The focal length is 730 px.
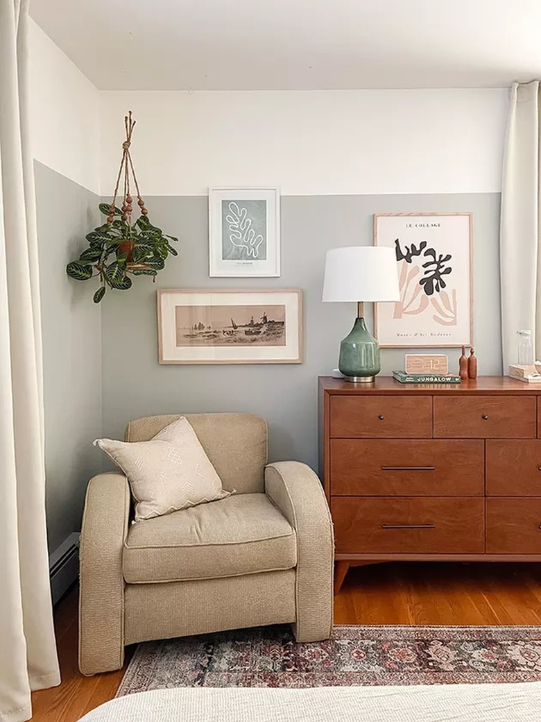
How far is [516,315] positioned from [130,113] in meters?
2.22

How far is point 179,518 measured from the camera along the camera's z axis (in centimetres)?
294

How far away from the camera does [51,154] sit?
315 cm

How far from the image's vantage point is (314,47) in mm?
3201

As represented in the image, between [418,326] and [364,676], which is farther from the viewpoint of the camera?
[418,326]

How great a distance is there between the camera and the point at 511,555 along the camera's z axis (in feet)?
10.8

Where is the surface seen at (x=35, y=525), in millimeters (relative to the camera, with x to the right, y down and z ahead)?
(-790, 552, 2461)

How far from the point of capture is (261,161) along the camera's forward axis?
382cm

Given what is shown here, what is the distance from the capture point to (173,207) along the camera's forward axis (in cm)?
383

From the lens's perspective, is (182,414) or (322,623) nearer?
(322,623)

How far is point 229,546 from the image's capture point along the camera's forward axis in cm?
271

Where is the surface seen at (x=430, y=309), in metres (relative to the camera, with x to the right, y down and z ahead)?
(0.84, -0.27, 3.84)

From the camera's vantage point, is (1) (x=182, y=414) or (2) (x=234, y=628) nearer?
(2) (x=234, y=628)

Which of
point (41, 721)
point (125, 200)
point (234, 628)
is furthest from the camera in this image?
point (125, 200)

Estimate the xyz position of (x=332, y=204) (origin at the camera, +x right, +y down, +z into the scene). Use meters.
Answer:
(0.32, -0.82, 3.83)

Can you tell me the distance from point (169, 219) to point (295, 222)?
66cm

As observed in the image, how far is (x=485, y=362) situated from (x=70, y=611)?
238 cm

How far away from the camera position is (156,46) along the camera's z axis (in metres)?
3.19

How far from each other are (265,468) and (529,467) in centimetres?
119

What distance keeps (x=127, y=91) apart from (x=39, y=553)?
8.00 feet

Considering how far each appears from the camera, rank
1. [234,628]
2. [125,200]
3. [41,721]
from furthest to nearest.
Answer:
1. [125,200]
2. [234,628]
3. [41,721]

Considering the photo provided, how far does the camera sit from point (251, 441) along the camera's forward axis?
11.6 ft

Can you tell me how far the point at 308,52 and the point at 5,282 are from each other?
70.9 inches
